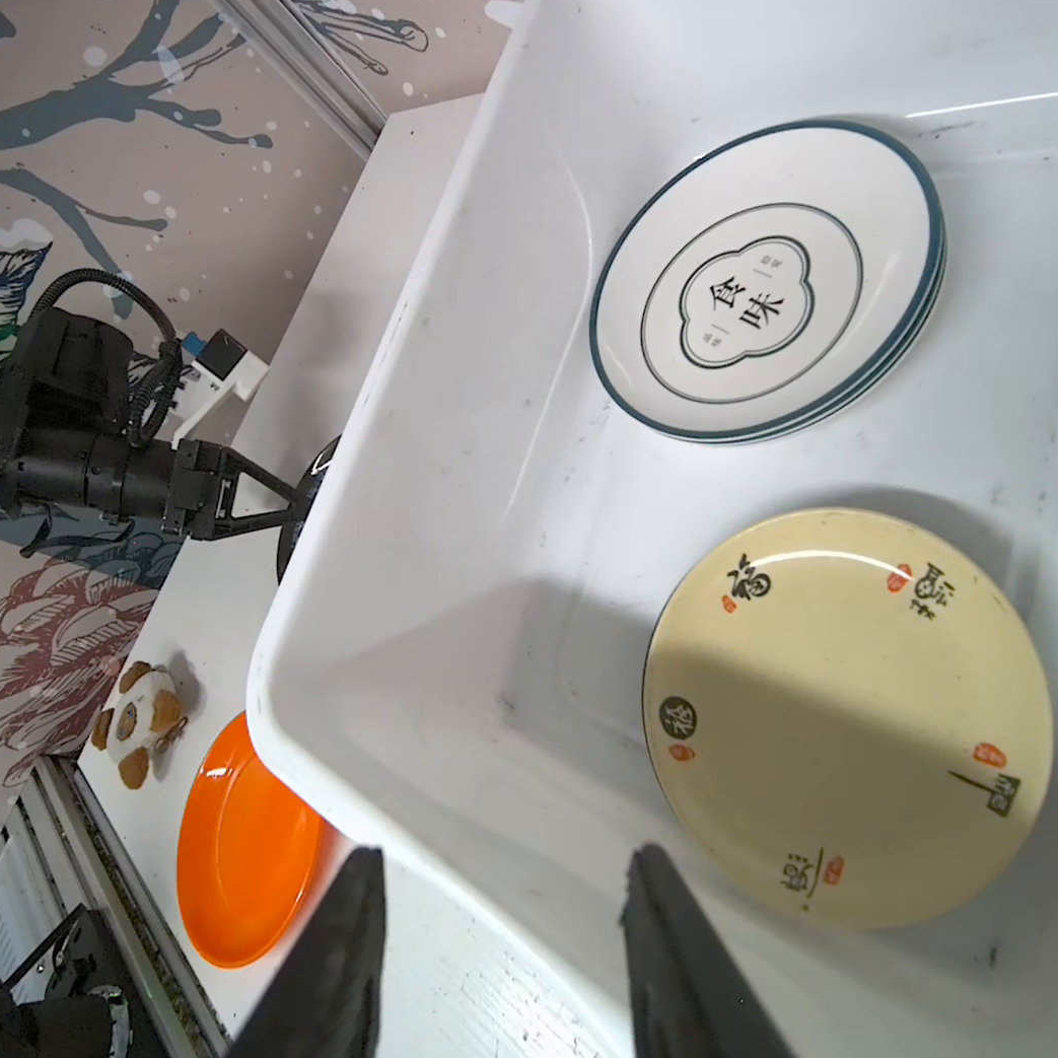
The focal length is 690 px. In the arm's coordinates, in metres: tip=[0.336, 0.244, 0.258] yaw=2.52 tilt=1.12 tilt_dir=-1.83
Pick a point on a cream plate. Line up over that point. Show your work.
Cream plate: at (845, 712)
Where the gripper would land: (852, 899)
Offset right in the image ≈ 0.012 m
Offset up in the image ≈ 0.063 m
Image right, in the arm's axes = (cos(yaw), sin(yaw)) = (cos(2.52), sin(2.52)) = (-0.813, 0.582)
Image up, in the arm's axes = (-sin(yaw), cos(yaw)) = (-0.582, -0.813)
Move = offset right × image right + offset up × image up = 0.012 × (-0.813, 0.582) + 0.063 × (-0.582, -0.813) = (-0.046, -0.044) m
New position = tip + move = (0.336, 0.244) + (-0.046, -0.044) = (0.290, 0.200) m
Distance to move = √((-0.046)² + (-0.044)²) = 0.064 m
Lined up before moving (within 0.02 m)? 0.064 ≥ 0.02, so no
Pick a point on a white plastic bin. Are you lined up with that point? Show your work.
White plastic bin: at (376, 438)
Where the gripper would land: (852, 899)
Offset right in the image ≈ -0.142 m
Offset up in the image ≈ 0.181 m
Image right, in the arm's axes = (cos(yaw), sin(yaw)) = (cos(2.52), sin(2.52)) = (-0.813, 0.582)
Image up, in the arm's axes = (-sin(yaw), cos(yaw)) = (-0.582, -0.813)
Move = offset right × image right + offset up × image up = -0.142 × (-0.813, 0.582) + 0.181 × (-0.582, -0.813) = (0.010, -0.230) m
New position = tip + move = (0.336, 0.244) + (0.010, -0.230) = (0.346, 0.014) m
Distance to move = √(0.010² + (-0.230)²) = 0.230 m
Lined up (within 0.02 m)? 0.230 ≥ 0.02, so no
